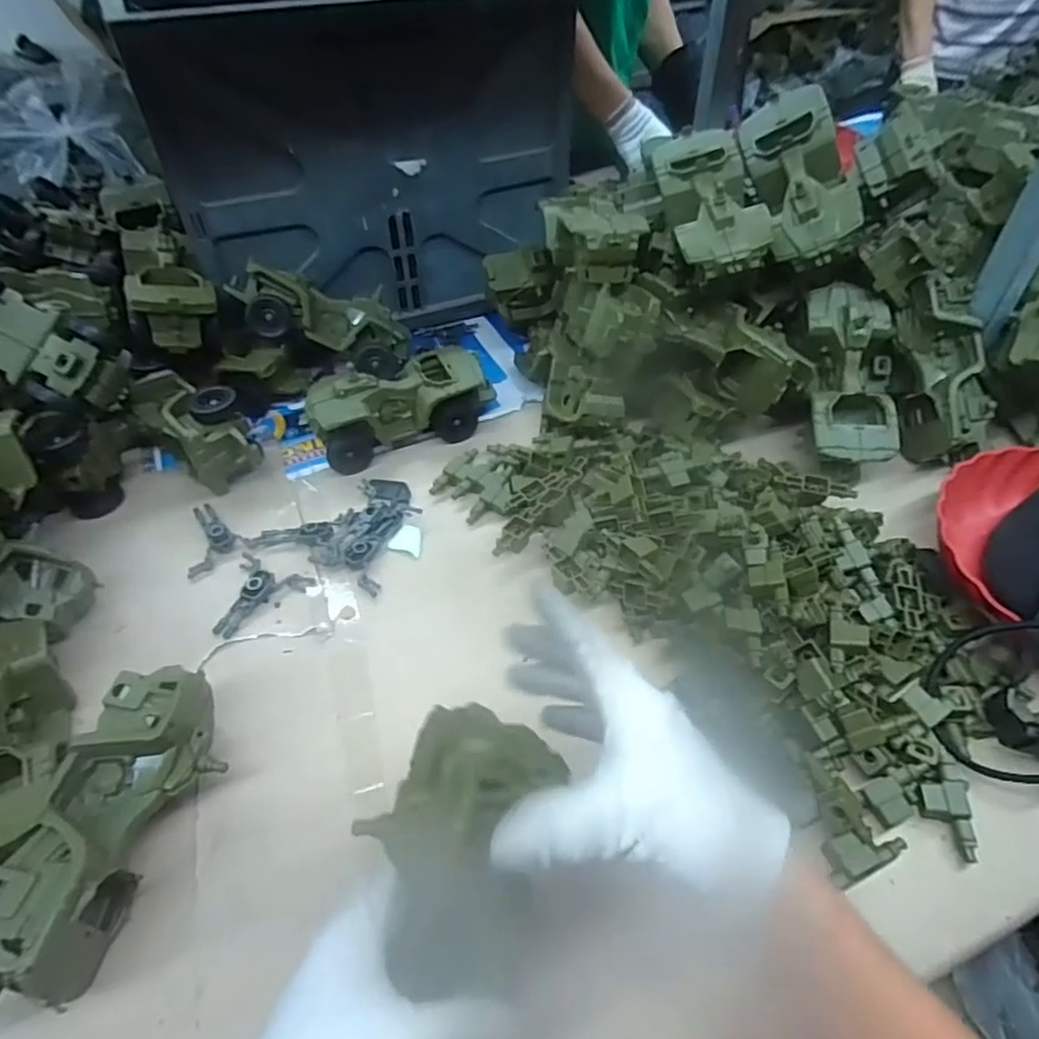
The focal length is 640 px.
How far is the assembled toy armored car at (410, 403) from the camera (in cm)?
65.0
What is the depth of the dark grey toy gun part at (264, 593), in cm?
53.1
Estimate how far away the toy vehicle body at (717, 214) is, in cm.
59.6
